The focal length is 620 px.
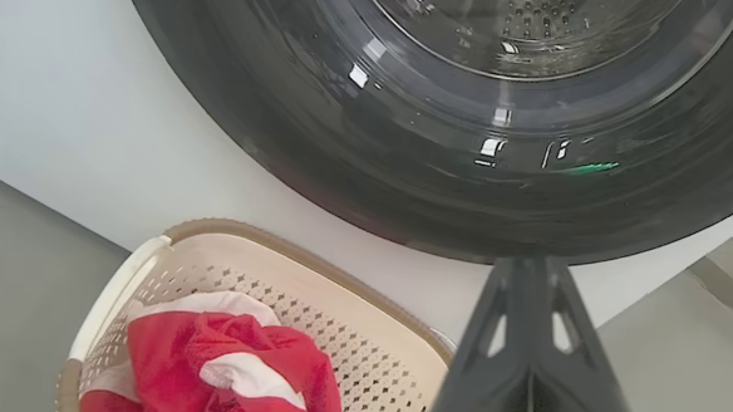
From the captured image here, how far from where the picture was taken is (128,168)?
572 millimetres

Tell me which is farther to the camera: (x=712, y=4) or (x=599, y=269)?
(x=599, y=269)

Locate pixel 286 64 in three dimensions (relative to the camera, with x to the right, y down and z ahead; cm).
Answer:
(-5.2, -9.6, 45.0)

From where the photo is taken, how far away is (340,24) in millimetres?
471

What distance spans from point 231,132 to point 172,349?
17.0 centimetres

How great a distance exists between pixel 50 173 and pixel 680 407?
41.91 inches

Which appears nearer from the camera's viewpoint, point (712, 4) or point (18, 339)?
point (712, 4)

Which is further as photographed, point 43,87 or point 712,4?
point 43,87

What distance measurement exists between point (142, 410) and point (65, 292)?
154 millimetres

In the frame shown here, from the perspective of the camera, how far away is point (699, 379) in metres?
1.175

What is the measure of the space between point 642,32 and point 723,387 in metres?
1.130

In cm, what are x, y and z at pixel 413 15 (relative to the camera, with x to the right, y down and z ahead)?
(3.7, -14.4, 47.6)

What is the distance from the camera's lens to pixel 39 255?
0.618 m

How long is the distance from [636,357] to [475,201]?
0.801 meters

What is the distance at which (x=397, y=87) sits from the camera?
1.568ft

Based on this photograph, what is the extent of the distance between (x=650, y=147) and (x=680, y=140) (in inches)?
0.88

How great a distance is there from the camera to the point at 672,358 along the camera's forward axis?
3.798 feet

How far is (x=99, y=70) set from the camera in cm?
51.9

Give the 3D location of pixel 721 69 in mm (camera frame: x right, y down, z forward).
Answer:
(239, -94, 376)

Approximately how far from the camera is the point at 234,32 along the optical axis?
440 mm

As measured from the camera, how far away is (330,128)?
1.531 feet
